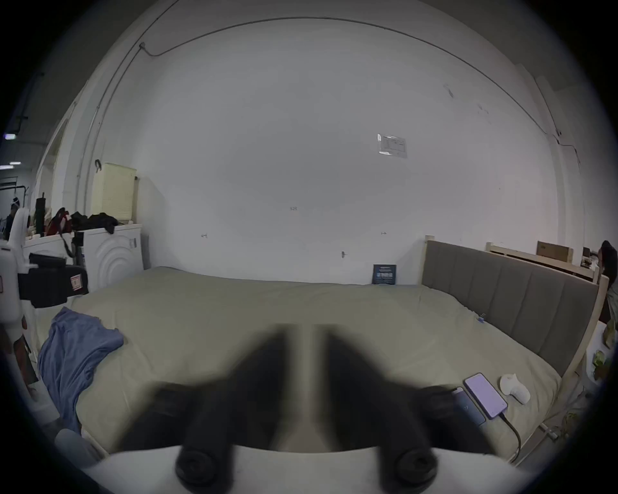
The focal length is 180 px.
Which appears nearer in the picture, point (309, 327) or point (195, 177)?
point (309, 327)

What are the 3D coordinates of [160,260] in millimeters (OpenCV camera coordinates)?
(-1243, 114, 1196)

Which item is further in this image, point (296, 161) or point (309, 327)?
point (296, 161)

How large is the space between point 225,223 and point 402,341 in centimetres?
119.9

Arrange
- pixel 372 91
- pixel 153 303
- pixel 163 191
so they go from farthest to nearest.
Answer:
pixel 163 191, pixel 372 91, pixel 153 303

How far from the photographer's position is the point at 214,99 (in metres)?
1.029

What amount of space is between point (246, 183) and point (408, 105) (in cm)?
141.4

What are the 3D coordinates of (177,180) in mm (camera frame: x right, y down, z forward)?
(-1015, -514, 1120)

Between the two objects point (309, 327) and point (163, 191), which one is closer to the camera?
point (309, 327)

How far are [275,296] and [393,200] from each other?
97.1 cm

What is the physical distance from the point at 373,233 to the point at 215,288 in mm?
1031

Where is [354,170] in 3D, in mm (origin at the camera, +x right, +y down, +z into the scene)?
(297, -503, 1115)

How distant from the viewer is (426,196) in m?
1.128

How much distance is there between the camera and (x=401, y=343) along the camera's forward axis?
50.5 cm

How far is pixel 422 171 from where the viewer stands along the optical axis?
110.5cm

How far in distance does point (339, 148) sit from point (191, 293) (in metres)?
1.239

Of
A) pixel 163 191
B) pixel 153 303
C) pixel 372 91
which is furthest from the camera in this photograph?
pixel 163 191

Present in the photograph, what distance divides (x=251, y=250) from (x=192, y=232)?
19.44 inches

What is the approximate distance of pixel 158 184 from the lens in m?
1.120

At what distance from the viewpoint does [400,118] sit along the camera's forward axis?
1.051 m

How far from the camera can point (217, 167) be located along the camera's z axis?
1.112 m

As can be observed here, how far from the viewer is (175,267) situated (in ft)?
3.940

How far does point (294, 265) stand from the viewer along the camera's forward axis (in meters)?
1.193
